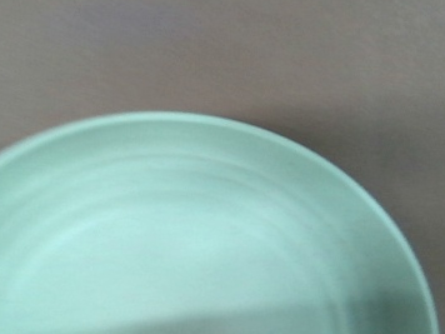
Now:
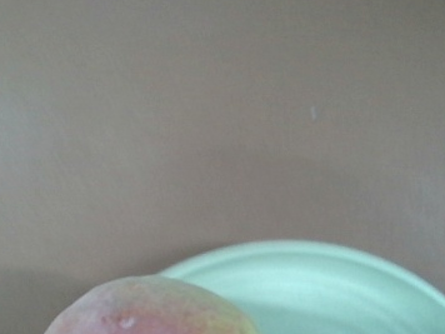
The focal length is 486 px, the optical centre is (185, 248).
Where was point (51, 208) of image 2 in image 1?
out of view
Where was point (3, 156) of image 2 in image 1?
out of view
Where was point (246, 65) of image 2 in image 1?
out of view
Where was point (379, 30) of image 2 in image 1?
out of view
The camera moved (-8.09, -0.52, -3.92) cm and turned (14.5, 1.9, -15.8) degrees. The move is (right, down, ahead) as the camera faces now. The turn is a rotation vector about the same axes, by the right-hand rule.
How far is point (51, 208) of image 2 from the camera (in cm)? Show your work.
Match in image 1: out of view, so can't triangulate
Depth ≈ 23.4 cm
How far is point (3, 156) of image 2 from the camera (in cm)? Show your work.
Match in image 1: out of view, so can't triangulate
Depth ≈ 23.3 cm
